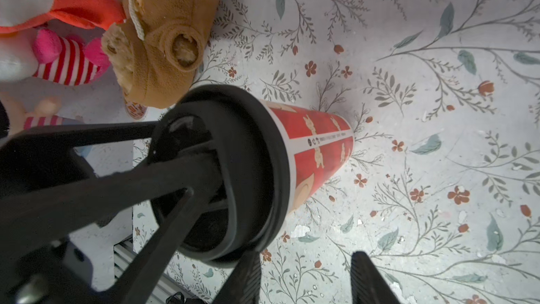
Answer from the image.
Moving straight along its axis, the tool tip reaches the level of the black round lid at (252, 153) after 1.1 inches.
In the left-right direction, the black round lid at (252, 153) is displaced from the claw by 1.0 inches to the left.
Going by the hand-eye camera, the hand must shift toward the black round lid at (252, 153) up.
